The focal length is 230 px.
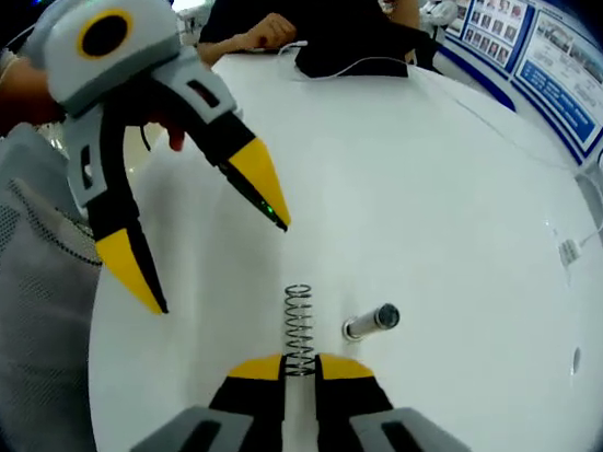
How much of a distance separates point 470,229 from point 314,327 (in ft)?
0.583

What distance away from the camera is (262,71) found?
0.339 m

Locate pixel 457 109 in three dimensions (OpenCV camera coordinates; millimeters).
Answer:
(297, -231, 327)

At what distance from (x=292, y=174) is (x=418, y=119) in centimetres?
21.9

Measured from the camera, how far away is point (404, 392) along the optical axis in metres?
0.115

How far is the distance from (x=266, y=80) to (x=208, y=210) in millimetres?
260

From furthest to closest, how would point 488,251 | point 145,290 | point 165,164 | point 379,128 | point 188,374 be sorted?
point 379,128 → point 165,164 → point 488,251 → point 188,374 → point 145,290

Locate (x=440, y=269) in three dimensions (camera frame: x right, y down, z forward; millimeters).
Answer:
(114, 34, 162)

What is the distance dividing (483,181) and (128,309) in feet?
1.307

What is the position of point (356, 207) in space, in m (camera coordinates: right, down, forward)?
(0.045, -0.016, 0.189)

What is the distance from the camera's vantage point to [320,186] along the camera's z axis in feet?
0.650

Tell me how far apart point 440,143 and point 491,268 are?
0.173m

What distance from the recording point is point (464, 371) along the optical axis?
0.118 meters

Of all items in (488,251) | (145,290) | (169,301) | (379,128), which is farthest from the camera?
(379,128)

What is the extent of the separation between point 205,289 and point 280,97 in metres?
0.260

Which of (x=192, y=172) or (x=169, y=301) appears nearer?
(x=169, y=301)

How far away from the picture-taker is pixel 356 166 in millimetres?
214

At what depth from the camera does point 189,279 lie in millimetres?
151

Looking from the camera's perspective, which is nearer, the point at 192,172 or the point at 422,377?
the point at 422,377

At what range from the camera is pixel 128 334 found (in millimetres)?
124

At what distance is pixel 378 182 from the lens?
205mm

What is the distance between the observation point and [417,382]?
118 mm
